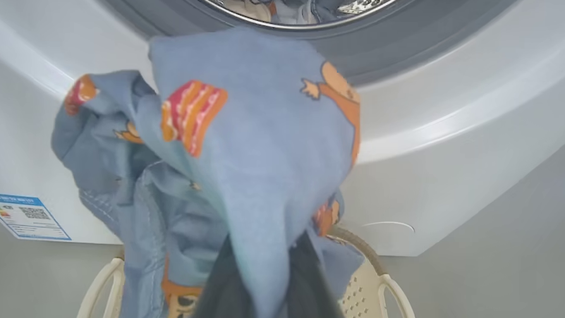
spatial distance the surface at 223,284 to the surface at 513,232:
27.5 inches
camera range to the surface at 53,10:
7.5 inches
the surface at 407,114 depth:
11.0 inches
the surface at 508,148 to the surface at 8,183 straight line:
19.4 inches
estimated depth of the surface at 513,232:
23.2 inches
spatial distance the surface at 456,269 to the surface at 407,114:
14.7 inches
